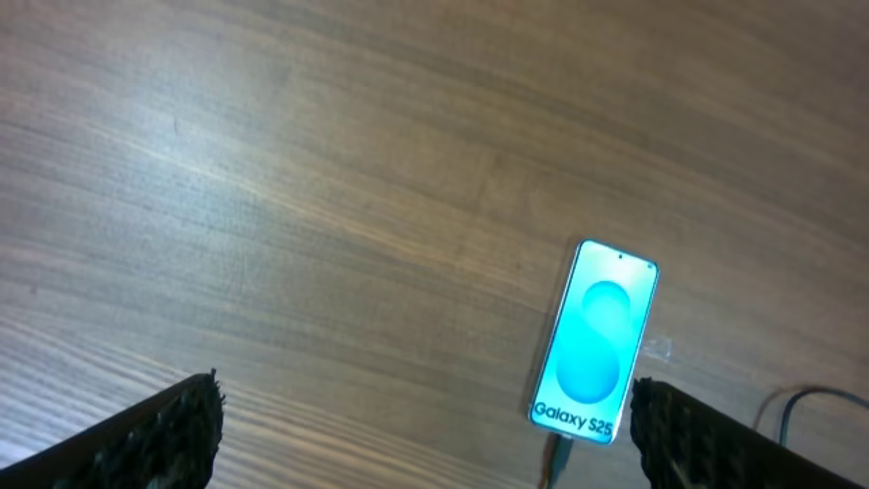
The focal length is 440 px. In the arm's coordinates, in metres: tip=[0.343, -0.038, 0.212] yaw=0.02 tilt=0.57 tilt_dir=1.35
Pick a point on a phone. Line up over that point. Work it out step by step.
Phone: at (587, 372)
Going straight down, the gripper lands at: (385, 321)
Error right in the image ≈ 0.152 m
Error up in the image ≈ -0.038 m
Image right, in the arm's axes = (cos(yaw), sin(yaw)) = (cos(0.02), sin(0.02)) = (1.000, 0.020)
Image up, in the arm's axes = (-sin(yaw), cos(yaw)) = (-0.020, 1.000)
Move = error right * image right + error up * image up = 0.152 * (1.000, 0.020) + (-0.038) * (-0.020, 1.000) = (0.153, -0.035) m
Goal = tip + move = (0.343, -0.038) + (0.153, -0.035) = (0.496, -0.073) m
Distance to move = sqrt(0.153^2 + (-0.035)^2) = 0.157 m
Lined up to begin with (within 0.02 m)? 0.157 >= 0.02, so no
